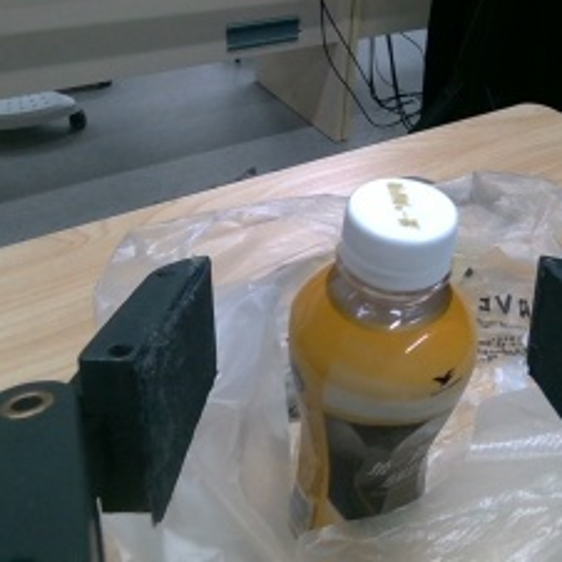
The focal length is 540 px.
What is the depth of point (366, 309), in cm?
14.6
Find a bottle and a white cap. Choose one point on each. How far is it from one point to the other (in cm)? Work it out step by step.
Bottle: at (384, 334), depth ≈ 14.6 cm
White cap: at (401, 217), depth ≈ 13.6 cm
Difference in the image plane ≈ 3.1 cm
Depth difference = 14.6 − 13.6 = 1.0 cm
Straight-line distance = √(difference in the image plane² + depth difference²) = √(3.1² + 1.0²) = 3.3 cm
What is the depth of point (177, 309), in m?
0.084
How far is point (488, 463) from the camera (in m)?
0.159
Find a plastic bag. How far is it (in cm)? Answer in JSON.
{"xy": [518, 503], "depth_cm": 15.5}
